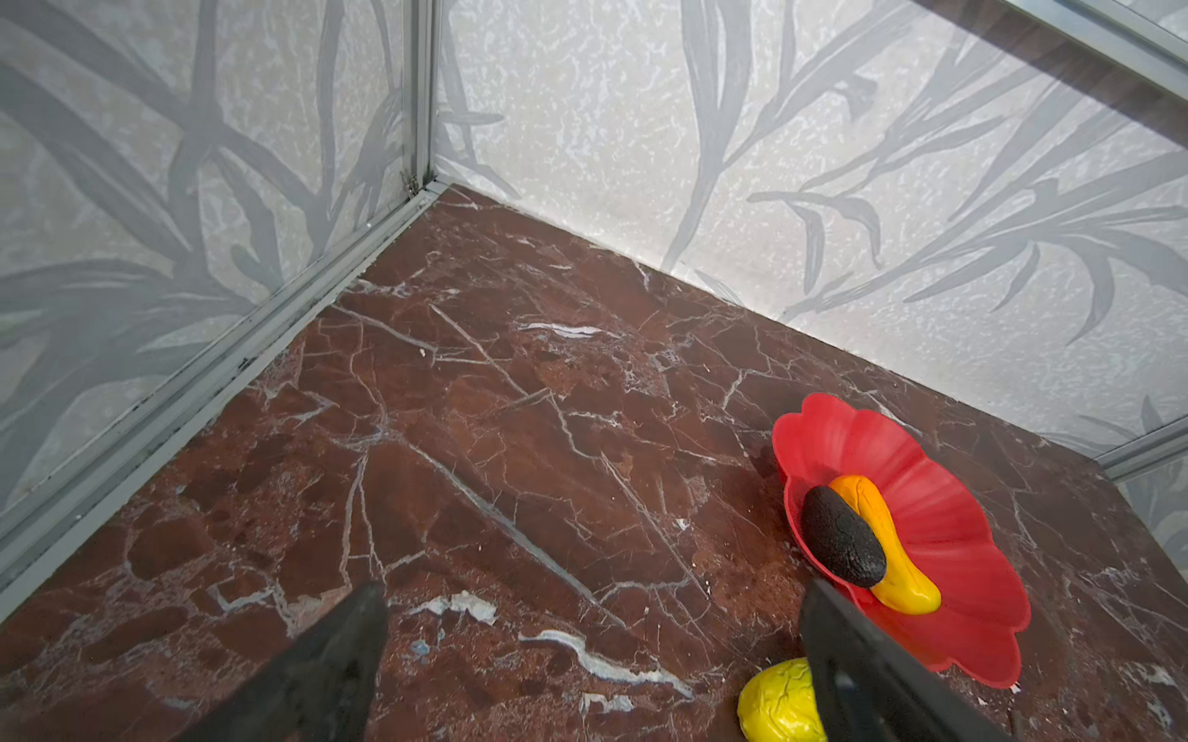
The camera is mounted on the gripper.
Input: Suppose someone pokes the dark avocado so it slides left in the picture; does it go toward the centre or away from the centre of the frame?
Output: toward the centre
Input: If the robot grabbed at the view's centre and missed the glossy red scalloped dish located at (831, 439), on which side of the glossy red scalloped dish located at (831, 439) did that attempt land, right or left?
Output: left
